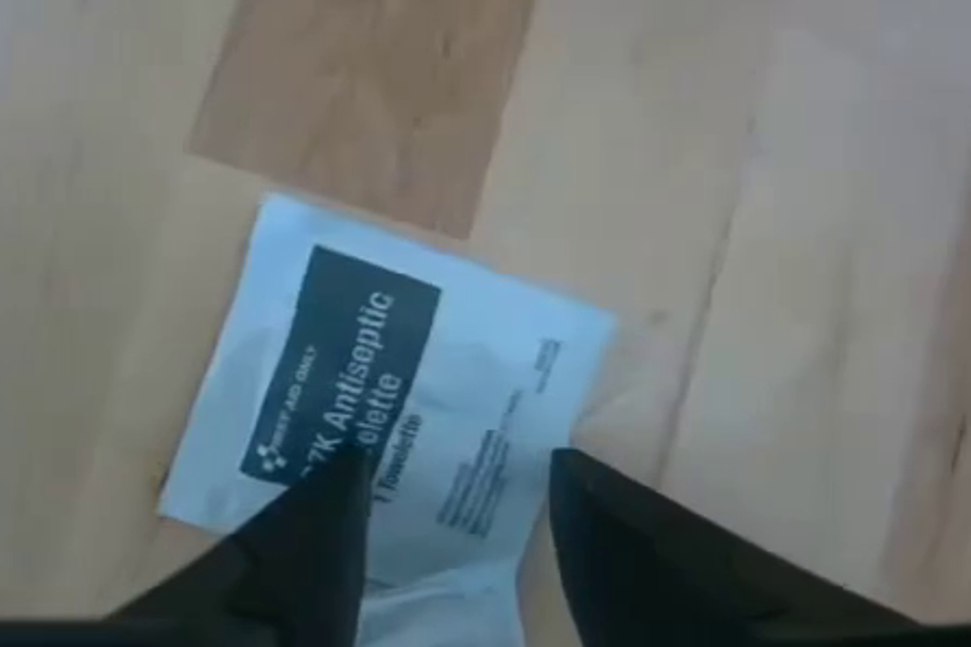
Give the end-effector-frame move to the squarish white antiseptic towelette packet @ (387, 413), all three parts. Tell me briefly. The move is 0.011 m to the left, 0.011 m up and 0.000 m back.
